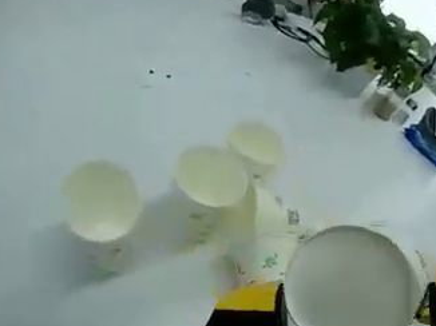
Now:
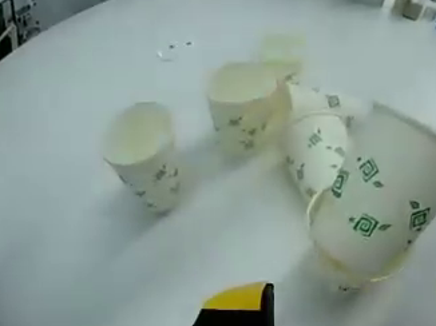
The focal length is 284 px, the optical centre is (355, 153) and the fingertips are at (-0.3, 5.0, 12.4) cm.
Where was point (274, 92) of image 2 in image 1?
[240, 200]
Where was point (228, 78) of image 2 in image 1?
[199, 163]
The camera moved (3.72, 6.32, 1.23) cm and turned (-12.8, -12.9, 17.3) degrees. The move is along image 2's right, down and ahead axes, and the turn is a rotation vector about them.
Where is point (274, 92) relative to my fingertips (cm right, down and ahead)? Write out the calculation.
In image 1: (240, 200)
Lens distortion: too large to triangulate
Estimated depth: about 25.2 cm
Right of the camera: about -7.5 cm
Down from the camera: about -5.6 cm
Offset = (right, down, depth) - fingertips = (-7.5, -5.6, 25.2) - (-0.3, 5.0, 12.4) = (-7.2, -10.6, 12.8) cm
Is that point where the fingertips would close? no
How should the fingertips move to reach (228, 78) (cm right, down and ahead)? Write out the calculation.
In image 1: (199, 163)
Lens distortion: too large to triangulate
Estimated depth: about 24.7 cm
Right of the camera: about -12.2 cm
Down from the camera: about -7.2 cm
Offset = (right, down, depth) - fingertips = (-12.2, -7.2, 24.7) - (-0.3, 5.0, 12.4) = (-11.9, -12.2, 12.3) cm
Is that point where the fingertips would close? no
